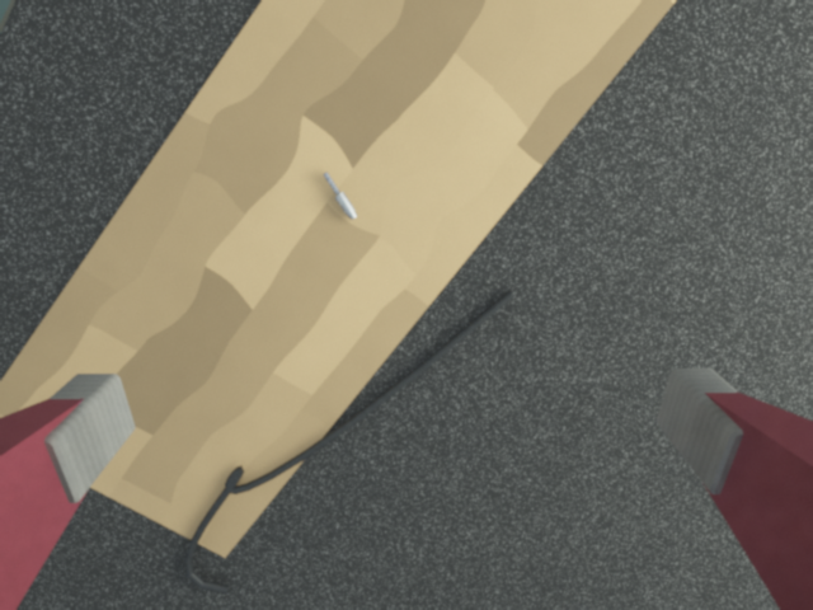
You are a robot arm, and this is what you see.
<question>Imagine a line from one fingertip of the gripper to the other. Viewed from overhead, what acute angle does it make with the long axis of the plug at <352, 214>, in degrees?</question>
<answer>58</answer>
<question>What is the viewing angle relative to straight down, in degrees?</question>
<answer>16</answer>
